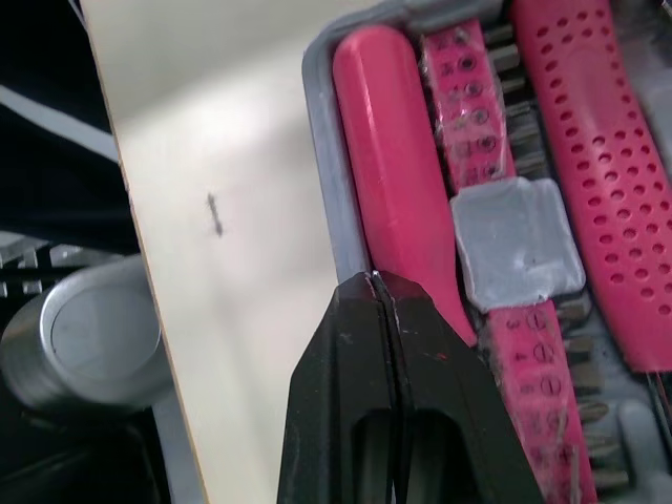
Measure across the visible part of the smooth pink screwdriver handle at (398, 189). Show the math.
Actual span ≈ 2.3 cm
Edges: (358, 198), (442, 181)
Span in the image = √((442 - 358)² + (198 - 181)²) = 86 px
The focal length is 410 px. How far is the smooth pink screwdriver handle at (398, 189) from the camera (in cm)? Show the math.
Depth = focal length × actual span / span in the image = 410 × 2.3 / 86 = 11.0 cm
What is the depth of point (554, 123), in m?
0.111
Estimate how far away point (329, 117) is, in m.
0.117
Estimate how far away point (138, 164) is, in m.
0.165
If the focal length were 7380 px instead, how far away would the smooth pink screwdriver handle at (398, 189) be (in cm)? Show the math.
Depth = focal length × actual span / span in the image = 7380 × 2.3 / 86 = 197.4 cm
